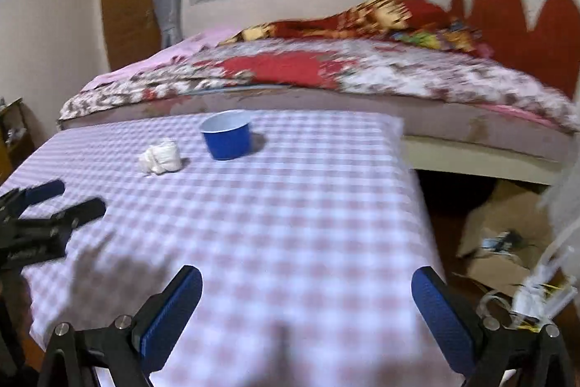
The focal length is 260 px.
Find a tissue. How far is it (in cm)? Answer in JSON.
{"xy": [161, 157], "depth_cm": 32.9}
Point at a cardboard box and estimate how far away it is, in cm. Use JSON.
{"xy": [498, 233], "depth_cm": 70.9}
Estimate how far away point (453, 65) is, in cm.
52.6
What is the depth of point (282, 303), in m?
0.188
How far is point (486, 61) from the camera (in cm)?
86.2
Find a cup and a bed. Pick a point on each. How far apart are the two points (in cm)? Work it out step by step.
Cup: at (226, 135), depth ≈ 33.5 cm
Bed: at (386, 75), depth ≈ 50.3 cm
Gap across the image ≈ 34.4 cm
Depth gap = 50.3 - 33.5 = 16.8 cm
Distance = sqrt(gap across the image^2 + depth gap^2) = sqrt(34.4^2 + 16.8^2) = 38.3 cm
